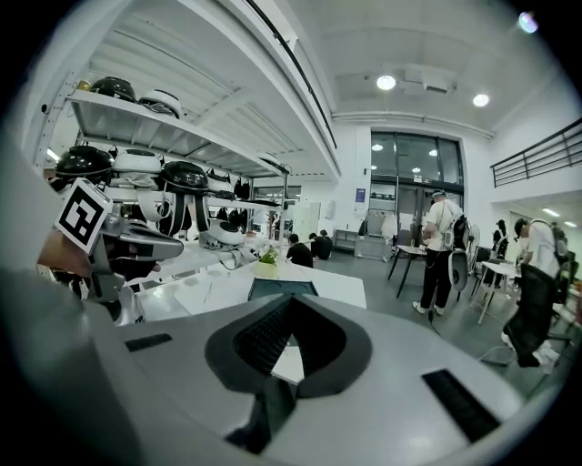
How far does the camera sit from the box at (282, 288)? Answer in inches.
Looks like 19.8 inches.
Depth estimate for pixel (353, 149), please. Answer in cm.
About 417.8 centimetres.
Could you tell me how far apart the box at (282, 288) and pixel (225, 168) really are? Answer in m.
1.574 metres or so.
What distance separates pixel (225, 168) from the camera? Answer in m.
Roughly 1.492 metres.
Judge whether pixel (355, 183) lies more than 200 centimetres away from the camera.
Yes
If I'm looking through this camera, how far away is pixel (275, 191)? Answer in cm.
Maybe 562.9 centimetres.
